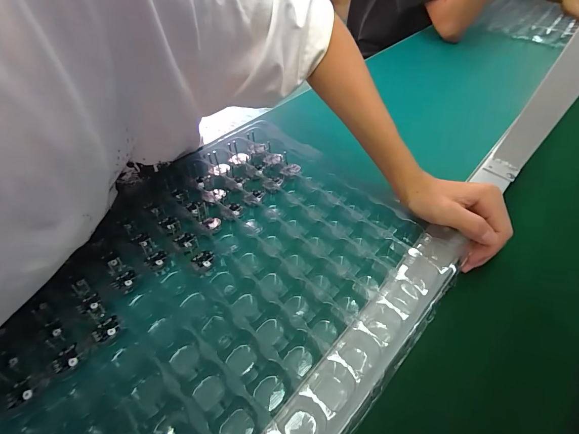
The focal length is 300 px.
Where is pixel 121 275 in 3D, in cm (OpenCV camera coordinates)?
(-15.5, 5.4, 28.0)

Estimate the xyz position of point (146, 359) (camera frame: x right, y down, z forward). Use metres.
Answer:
(-0.112, 0.111, 0.235)

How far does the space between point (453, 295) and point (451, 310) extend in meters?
0.04

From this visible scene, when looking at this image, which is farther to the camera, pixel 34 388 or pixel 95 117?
pixel 34 388

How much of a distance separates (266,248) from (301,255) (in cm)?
3.6

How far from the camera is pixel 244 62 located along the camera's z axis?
273 millimetres

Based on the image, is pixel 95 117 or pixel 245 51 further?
pixel 245 51

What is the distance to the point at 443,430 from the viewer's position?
55.4 cm

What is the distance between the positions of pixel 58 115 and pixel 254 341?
19.9 centimetres

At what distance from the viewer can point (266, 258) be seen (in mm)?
298

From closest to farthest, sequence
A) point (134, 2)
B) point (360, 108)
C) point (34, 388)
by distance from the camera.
point (134, 2), point (34, 388), point (360, 108)

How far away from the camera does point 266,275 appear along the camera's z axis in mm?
287

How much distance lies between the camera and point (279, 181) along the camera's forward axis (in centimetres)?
36.8

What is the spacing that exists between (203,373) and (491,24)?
0.99 metres

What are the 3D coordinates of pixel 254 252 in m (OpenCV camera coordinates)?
(-0.035, 0.035, 0.303)

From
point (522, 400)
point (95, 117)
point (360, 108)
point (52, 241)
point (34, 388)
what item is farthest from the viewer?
point (522, 400)

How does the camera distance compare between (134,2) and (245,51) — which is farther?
(245,51)

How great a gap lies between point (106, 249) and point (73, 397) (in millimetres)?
129

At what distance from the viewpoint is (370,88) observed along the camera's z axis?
0.31 meters

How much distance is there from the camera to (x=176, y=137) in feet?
0.94

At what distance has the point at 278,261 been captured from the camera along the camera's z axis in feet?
0.97

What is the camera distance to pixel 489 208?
0.28m

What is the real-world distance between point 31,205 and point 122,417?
15.5 centimetres
